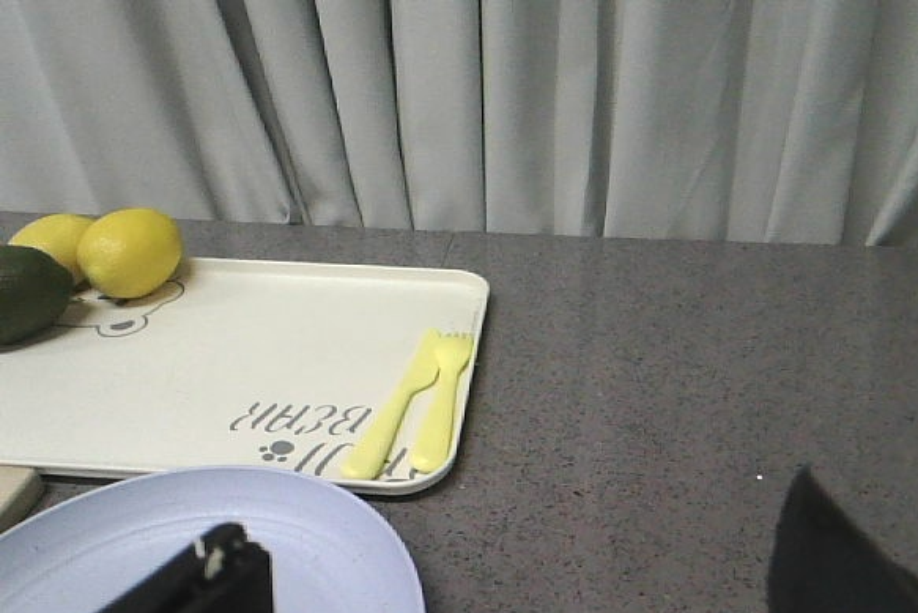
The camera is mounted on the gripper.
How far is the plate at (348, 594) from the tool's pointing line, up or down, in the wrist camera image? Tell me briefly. Shift 16 cm down to line up.
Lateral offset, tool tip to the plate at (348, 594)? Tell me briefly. Should be 8 cm to the left.
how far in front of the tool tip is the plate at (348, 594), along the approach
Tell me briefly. Around 21 cm forward.
